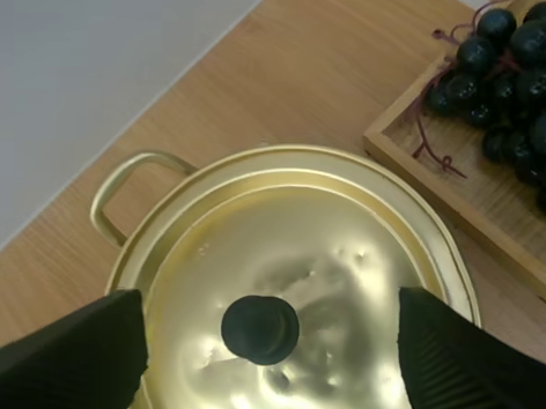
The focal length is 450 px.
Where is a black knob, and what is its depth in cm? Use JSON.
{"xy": [259, 328], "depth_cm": 16.8}
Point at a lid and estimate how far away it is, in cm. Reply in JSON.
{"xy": [314, 230], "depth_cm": 20.6}
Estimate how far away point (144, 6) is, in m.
0.281
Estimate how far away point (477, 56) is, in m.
0.240
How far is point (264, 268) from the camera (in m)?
0.203
